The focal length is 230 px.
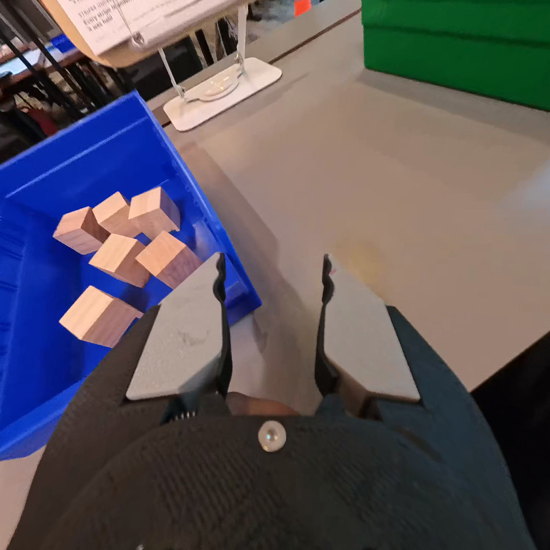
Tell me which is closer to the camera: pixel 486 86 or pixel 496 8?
pixel 496 8

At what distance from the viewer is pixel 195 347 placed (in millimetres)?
74

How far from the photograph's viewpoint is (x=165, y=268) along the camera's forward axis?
206 millimetres

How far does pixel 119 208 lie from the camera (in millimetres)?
270

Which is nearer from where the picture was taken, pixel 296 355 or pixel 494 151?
pixel 296 355

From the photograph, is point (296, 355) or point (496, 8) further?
point (496, 8)

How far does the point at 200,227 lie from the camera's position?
0.278m

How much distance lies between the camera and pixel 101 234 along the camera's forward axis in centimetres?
30.0

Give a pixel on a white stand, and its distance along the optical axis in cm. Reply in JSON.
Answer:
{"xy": [223, 95], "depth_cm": 43.9}

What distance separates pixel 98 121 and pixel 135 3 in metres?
0.158

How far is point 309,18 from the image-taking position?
54.3 cm

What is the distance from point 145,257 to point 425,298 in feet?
0.793

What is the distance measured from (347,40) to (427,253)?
1.596 ft

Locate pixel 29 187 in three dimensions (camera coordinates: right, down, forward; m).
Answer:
(-0.299, -0.107, 0.281)

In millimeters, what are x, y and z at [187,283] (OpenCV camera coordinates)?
(-39, 4, 103)

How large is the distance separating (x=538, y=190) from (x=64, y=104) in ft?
8.511

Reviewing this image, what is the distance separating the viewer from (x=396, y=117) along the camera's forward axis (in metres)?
0.289

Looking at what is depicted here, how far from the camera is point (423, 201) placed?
219mm

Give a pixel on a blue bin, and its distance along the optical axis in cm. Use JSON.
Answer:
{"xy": [89, 166], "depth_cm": 29.6}
